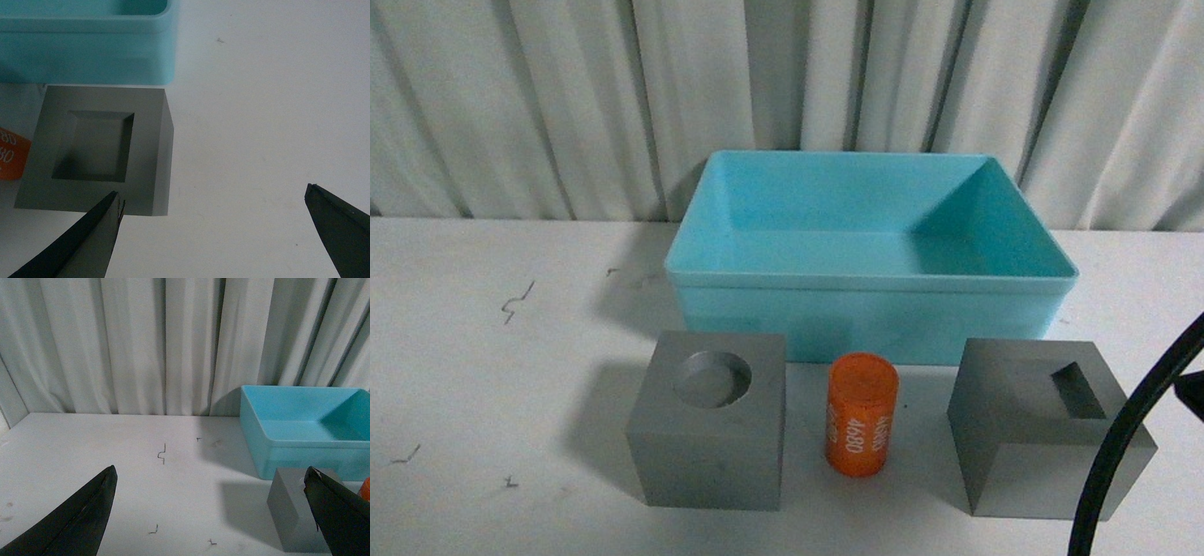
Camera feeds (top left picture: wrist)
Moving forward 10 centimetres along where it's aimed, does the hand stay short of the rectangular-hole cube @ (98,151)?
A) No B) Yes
A
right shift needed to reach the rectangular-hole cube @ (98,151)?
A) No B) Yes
A
